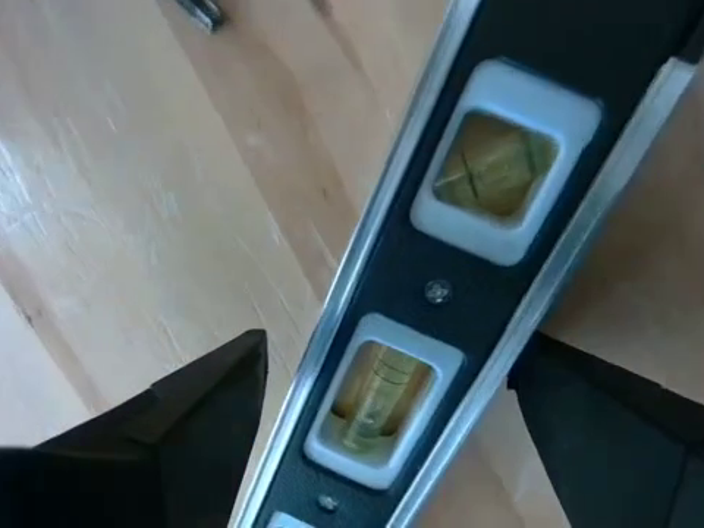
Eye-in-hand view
What's the z-distance of the spot at (588, 415) from the camera?

3.0 inches, roughly.

What's the camera's distance to the spot at (122, 71)?

That's 4.1 inches.

Estimate, in the real 3D scene, the distance from the spot at (82, 41) to the spot at (544, 409).

The distance is about 4.9 inches.

Find the distance between the spot at (82, 41) and the camera.

Approximately 4.1 inches.

The spot at (544, 409) or the spot at (269, 343), which one's closer?

Pretty sure it's the spot at (544, 409).

From the camera, how far is the spot at (248, 338)?

Roughly 3.8 inches.

Please determine how far apart the spot at (248, 338) and the spot at (588, 415) are.

2.5 inches or so.

